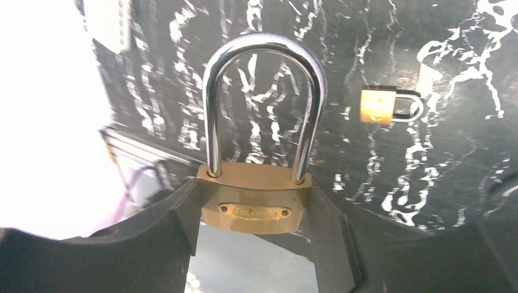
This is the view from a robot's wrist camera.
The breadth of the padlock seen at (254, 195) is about 51mm.
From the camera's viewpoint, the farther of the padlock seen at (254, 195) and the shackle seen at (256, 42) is the padlock.
